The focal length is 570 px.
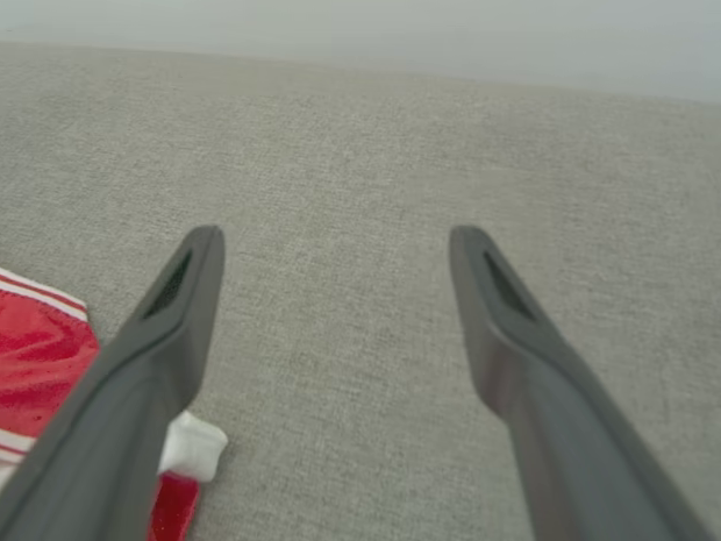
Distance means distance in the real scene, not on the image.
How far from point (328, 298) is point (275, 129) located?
14.1cm

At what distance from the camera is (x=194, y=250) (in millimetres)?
98

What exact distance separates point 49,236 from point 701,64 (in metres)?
0.552

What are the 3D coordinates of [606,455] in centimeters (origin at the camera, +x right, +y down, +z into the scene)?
(2.8, 2.1, 6.9)

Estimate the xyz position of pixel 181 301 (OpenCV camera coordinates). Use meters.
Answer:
(-0.028, 0.005, 0.088)

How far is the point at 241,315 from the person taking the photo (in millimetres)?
248

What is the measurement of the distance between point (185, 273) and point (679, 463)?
0.187m

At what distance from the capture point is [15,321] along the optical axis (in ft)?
0.756

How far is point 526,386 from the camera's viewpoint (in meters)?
0.080

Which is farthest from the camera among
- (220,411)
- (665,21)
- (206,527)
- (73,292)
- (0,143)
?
(665,21)

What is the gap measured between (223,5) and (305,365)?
1.674 ft

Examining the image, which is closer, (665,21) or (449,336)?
(449,336)

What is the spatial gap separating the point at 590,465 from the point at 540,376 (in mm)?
13

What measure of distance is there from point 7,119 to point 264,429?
0.306 metres

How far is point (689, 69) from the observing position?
0.519 meters

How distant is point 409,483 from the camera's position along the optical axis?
201mm

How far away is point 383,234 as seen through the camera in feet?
0.911

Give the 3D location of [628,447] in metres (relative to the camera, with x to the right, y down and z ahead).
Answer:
(0.031, 0.020, 0.069)

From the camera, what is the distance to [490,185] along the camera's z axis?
11.85 inches

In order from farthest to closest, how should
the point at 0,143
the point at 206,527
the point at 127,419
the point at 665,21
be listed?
the point at 665,21 → the point at 0,143 → the point at 206,527 → the point at 127,419

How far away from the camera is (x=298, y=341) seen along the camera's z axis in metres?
0.239

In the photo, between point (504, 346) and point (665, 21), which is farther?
point (665, 21)
